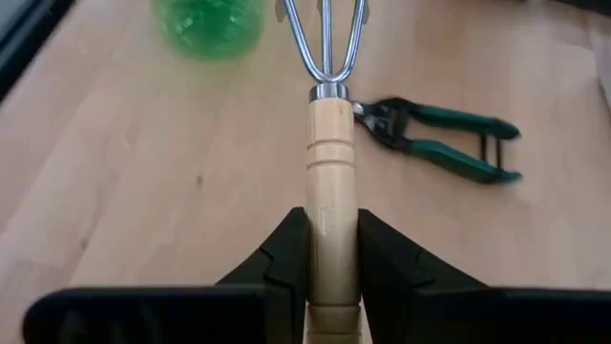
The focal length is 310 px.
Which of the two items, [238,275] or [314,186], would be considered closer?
[238,275]

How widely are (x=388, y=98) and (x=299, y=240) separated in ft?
0.636

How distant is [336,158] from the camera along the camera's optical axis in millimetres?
97

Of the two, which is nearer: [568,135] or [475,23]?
[568,135]

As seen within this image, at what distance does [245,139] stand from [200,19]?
0.109 m

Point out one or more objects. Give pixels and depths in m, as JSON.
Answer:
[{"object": "wooden-handled mini rake", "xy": [328, 143], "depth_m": 0.100}]

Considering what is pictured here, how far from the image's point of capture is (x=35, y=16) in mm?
234

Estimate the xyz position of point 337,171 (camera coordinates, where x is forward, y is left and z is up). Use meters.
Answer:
(0.096, -0.010, 0.000)

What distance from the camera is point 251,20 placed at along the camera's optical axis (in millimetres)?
258

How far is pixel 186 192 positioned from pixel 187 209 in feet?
0.038

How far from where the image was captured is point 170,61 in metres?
0.238

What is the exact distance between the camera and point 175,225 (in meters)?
0.195

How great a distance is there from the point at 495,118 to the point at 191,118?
9.21 inches

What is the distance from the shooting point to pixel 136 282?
18.1 cm

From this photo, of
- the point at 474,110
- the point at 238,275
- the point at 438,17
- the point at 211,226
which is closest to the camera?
the point at 238,275

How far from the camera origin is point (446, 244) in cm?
21.7

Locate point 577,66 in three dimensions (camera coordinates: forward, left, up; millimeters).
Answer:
(304, -270, 103)

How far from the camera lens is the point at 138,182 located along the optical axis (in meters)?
0.202
